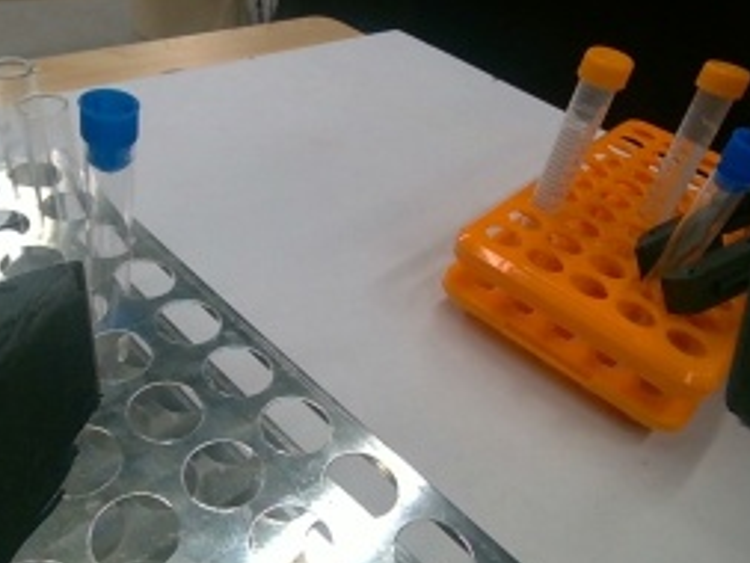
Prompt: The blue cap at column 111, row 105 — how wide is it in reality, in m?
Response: 0.015 m

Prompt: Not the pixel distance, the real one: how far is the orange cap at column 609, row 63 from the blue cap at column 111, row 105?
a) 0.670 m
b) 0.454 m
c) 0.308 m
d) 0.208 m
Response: d

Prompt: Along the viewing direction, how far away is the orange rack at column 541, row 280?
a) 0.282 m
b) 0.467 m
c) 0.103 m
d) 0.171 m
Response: a

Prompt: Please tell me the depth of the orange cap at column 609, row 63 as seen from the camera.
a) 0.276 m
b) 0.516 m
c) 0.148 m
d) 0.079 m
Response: a

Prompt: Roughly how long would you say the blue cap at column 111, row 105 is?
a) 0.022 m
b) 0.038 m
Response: a

